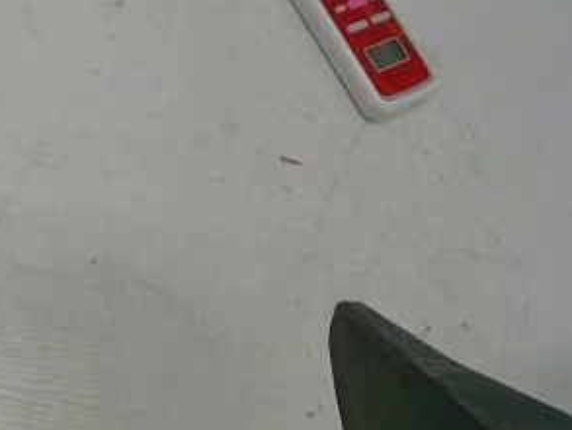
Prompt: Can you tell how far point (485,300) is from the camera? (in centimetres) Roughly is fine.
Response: I'd say 44 centimetres.

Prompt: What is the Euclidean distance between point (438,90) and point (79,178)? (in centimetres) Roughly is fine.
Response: Roughly 23 centimetres.

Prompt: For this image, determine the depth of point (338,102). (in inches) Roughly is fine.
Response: Maybe 17 inches.

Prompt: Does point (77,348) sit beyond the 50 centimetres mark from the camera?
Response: No

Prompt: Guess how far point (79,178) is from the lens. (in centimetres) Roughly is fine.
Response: 36 centimetres from the camera.

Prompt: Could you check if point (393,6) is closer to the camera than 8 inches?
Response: No

